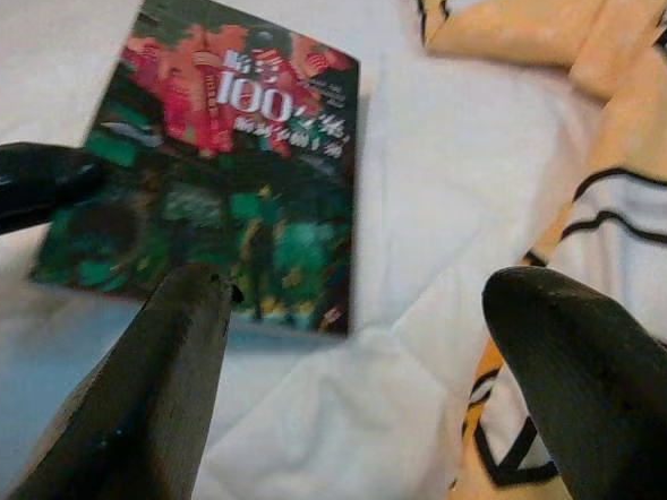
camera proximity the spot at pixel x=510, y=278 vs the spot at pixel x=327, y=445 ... spot at pixel x=510, y=278
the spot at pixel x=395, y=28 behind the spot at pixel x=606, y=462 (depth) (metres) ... 0.291
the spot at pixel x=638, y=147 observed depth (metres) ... 0.212
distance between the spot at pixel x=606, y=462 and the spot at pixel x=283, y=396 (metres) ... 0.150
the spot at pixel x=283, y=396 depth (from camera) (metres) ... 0.200
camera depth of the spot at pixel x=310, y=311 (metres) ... 0.216
